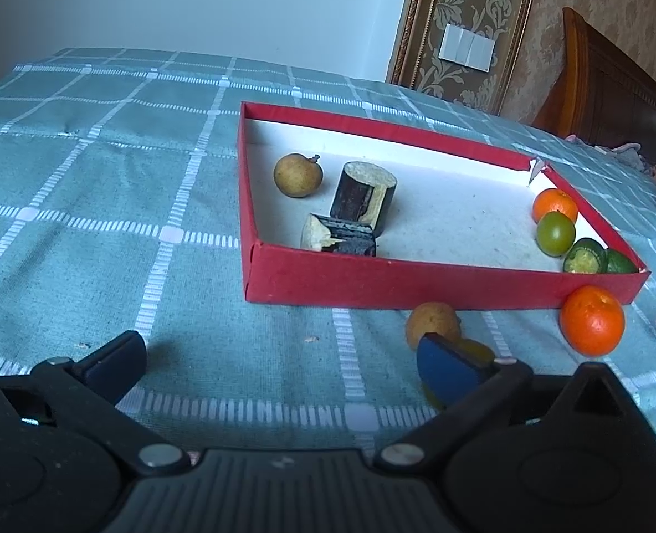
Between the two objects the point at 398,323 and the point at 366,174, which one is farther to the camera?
the point at 366,174

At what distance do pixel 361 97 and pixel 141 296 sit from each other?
0.46 m

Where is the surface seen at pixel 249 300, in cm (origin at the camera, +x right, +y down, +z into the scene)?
(-3.6, 1.6, 18.6)

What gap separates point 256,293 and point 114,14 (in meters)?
0.75

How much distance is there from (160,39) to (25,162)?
1.980ft

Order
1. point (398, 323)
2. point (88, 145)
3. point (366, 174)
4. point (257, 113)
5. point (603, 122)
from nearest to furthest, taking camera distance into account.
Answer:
point (398, 323) < point (366, 174) < point (88, 145) < point (257, 113) < point (603, 122)

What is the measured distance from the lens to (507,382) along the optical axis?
0.296ft

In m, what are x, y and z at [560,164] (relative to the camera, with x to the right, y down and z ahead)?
(0.375, -0.153, 0.571)

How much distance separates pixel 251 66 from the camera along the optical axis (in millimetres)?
558

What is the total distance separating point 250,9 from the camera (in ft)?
2.34

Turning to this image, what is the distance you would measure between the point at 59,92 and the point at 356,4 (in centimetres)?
69.3

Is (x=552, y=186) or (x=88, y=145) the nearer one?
(x=88, y=145)

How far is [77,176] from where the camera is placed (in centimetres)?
23.3

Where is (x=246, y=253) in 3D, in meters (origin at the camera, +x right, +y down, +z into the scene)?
(-0.037, -0.006, 0.184)

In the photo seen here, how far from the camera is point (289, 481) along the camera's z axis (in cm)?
5.7

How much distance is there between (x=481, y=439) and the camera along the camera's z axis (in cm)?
6.6

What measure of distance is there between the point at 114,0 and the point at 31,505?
33.64 inches

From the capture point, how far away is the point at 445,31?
32.41 inches

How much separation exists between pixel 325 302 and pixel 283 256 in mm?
36

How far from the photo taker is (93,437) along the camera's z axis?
0.205 feet

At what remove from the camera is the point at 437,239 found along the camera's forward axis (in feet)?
0.90

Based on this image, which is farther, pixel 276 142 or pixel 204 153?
pixel 276 142

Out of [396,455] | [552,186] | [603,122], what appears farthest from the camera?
[603,122]
